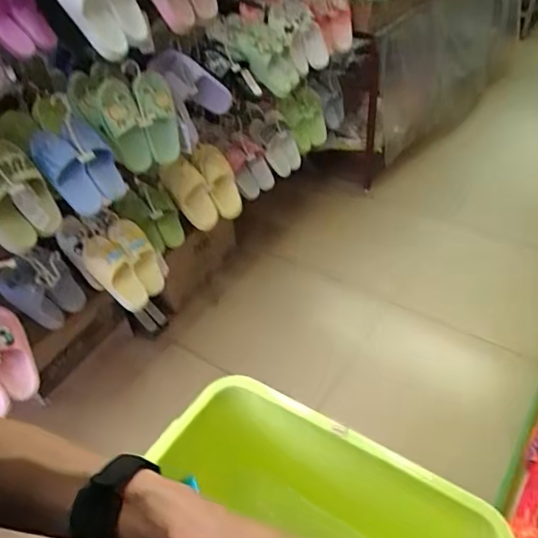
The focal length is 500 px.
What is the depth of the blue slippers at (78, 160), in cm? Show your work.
Edges: (36, 131), (98, 212)
True span ≈ 25.0 cm
Apparent span = √((98 − 36)² + (212 − 131)²) = 102 px
Depth = focal length × true span ÷ apparent span = 500 × 25.0 ÷ 102 = 122.5 cm
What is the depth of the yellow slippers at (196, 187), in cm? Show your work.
Edges: (194, 151), (236, 218)
True span ≈ 25.4 cm
Apparent span = √((236 − 194)² + (218 − 151)²) = 79 px
Depth = focal length × true span ÷ apparent span = 500 × 25.4 ÷ 79 = 160.8 cm
